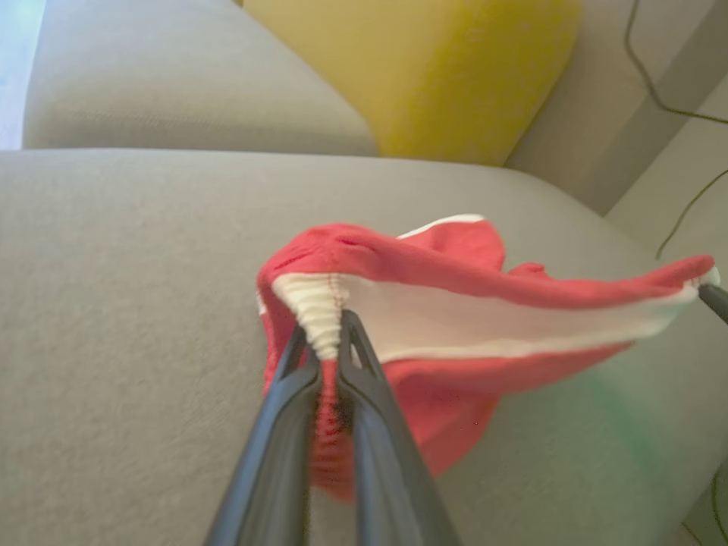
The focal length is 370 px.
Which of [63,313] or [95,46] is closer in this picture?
[63,313]

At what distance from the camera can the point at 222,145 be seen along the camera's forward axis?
0.547 meters

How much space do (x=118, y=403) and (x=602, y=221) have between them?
0.707 meters

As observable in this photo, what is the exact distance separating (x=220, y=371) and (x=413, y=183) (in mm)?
358

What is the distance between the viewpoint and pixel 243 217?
0.307m

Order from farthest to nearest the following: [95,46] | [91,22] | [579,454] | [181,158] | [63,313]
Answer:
[91,22] → [95,46] → [181,158] → [579,454] → [63,313]

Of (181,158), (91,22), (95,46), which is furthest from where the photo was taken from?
(91,22)

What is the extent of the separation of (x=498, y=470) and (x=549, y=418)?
7.0cm

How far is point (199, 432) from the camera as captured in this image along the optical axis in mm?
174

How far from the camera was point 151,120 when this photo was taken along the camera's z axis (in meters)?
0.489

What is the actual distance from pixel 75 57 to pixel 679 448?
869mm

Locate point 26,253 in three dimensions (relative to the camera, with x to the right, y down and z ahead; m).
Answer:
(-0.212, -0.013, 0.210)

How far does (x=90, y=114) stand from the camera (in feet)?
1.486

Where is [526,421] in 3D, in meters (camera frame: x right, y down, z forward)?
(0.114, 0.104, 0.265)

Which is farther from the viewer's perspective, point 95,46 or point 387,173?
point 95,46

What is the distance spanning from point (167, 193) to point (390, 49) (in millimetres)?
613

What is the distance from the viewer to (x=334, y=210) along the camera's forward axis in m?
0.361

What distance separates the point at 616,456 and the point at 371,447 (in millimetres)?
307

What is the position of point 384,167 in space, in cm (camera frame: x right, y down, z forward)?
(2.6, -13.8, 49.4)

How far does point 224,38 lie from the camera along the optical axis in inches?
31.49

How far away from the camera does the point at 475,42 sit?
2.115 feet

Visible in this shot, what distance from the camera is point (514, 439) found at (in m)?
0.250

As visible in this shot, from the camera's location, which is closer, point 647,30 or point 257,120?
point 257,120
